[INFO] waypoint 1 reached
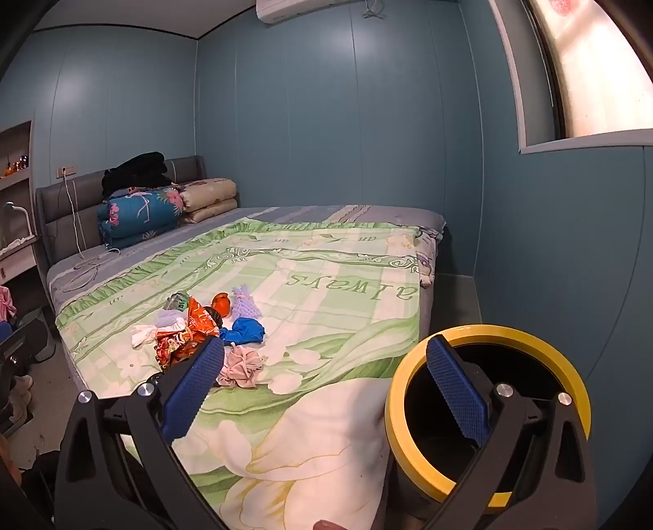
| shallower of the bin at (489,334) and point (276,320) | The bin at (489,334) |
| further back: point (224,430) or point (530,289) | Point (530,289) |
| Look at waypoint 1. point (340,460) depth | 221 mm |
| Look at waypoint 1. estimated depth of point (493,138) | 1000 mm |
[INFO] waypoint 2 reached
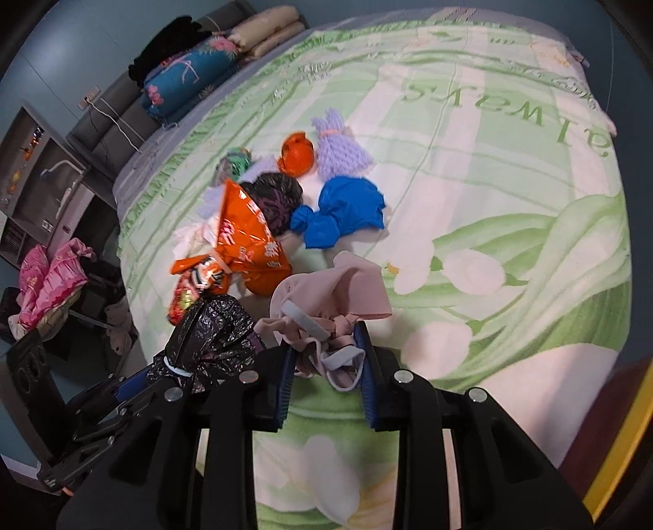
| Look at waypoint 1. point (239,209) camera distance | 2222 mm |
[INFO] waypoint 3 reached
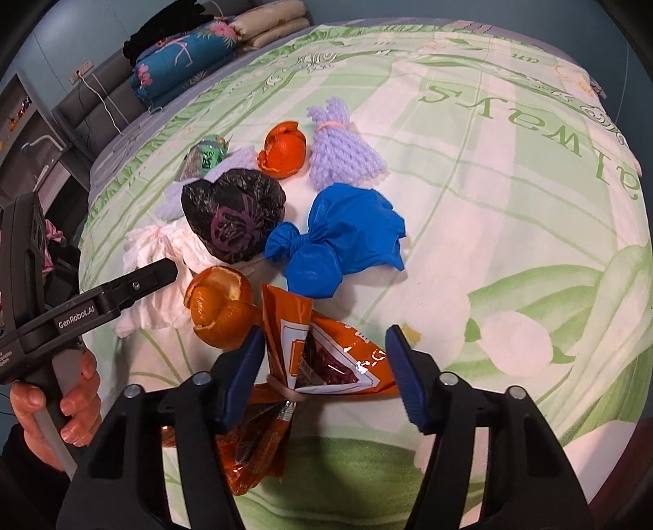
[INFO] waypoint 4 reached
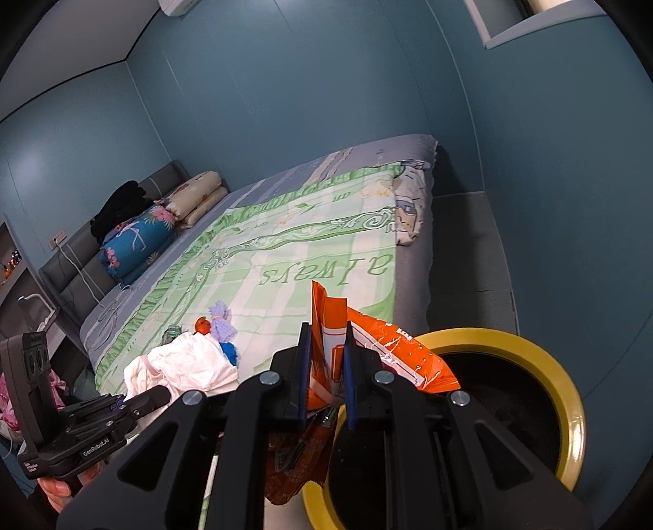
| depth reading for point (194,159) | 2105 mm |
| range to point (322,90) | 1333 mm |
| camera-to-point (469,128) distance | 1154 mm |
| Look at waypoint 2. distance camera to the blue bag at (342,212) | 216 mm |
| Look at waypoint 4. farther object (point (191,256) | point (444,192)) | Point (444,192) |
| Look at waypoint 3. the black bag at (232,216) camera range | 150 mm |
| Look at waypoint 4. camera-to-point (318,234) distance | 688 mm |
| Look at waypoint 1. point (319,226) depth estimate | 1122 mm |
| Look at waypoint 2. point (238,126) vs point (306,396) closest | Point (306,396) |
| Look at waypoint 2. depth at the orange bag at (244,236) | 180 mm |
